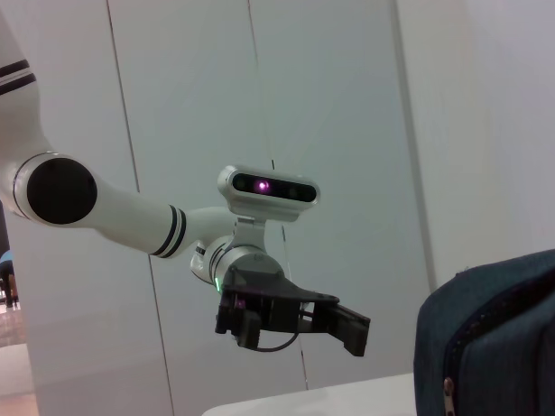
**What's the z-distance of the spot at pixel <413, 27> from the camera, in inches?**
48.7

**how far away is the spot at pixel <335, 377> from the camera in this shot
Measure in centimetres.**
143.3

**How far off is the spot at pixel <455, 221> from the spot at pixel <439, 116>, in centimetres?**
22.7

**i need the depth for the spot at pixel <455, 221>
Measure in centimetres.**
118.3

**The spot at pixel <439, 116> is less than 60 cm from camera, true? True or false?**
false

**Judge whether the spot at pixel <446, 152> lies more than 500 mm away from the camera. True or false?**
true

